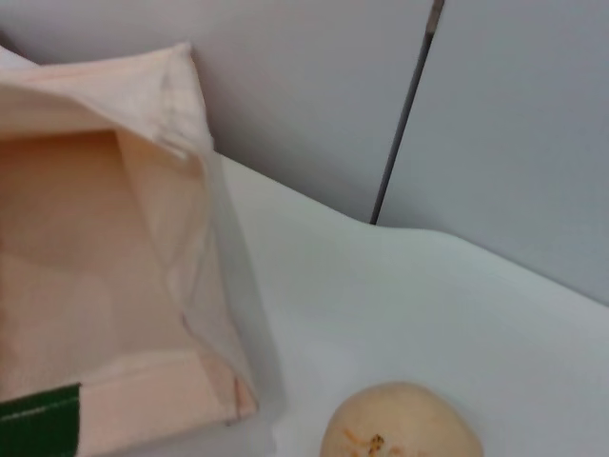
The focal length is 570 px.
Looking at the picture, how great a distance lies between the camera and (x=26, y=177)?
0.353 meters

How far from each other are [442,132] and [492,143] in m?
0.028

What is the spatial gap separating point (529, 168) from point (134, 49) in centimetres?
28.6

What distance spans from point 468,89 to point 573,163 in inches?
2.47

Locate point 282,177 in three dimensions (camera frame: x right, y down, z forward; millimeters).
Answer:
(-21, -38, 417)

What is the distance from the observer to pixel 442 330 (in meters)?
0.311

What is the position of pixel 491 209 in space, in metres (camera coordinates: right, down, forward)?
(0.103, -0.011, 0.332)

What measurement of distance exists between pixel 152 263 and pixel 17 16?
279 millimetres

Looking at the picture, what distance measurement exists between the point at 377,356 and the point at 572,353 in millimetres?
106

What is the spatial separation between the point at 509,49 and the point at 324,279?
151mm

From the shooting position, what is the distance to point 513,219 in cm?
32.7

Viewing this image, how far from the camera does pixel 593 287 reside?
0.325m

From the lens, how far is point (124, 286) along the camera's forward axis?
0.311 metres

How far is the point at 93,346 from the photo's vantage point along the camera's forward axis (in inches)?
11.24

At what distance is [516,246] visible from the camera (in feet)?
1.110

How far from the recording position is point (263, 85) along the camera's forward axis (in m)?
0.372

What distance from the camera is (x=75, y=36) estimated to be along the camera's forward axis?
1.461 feet

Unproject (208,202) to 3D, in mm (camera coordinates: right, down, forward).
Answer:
(-61, -16, 345)
